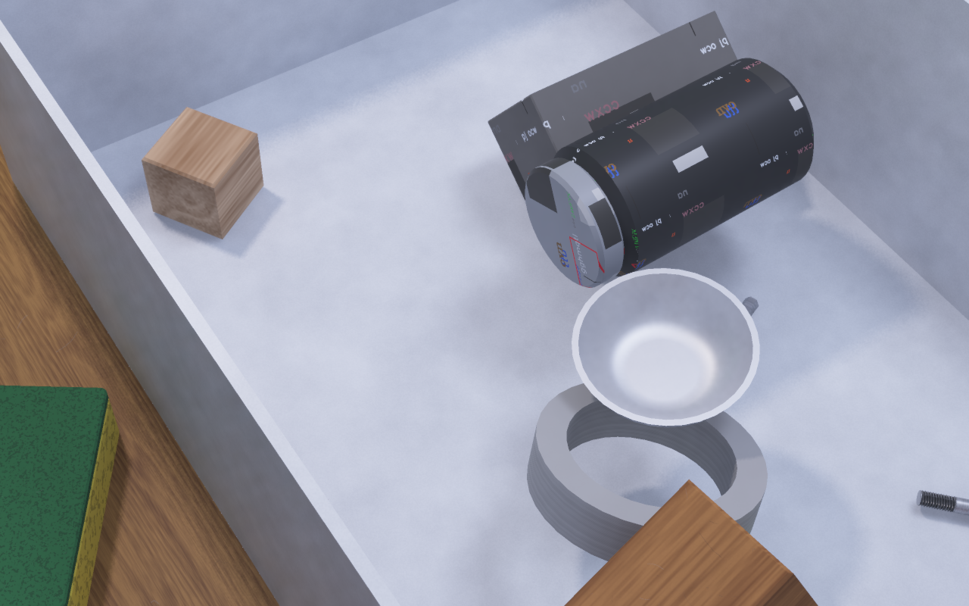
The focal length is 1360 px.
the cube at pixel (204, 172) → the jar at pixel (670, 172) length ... 0.249 m
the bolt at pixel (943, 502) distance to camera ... 0.659 m
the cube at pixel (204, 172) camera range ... 0.720 m
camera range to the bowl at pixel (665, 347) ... 0.634 m
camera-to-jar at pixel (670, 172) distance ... 0.644 m
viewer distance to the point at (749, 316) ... 0.615 m
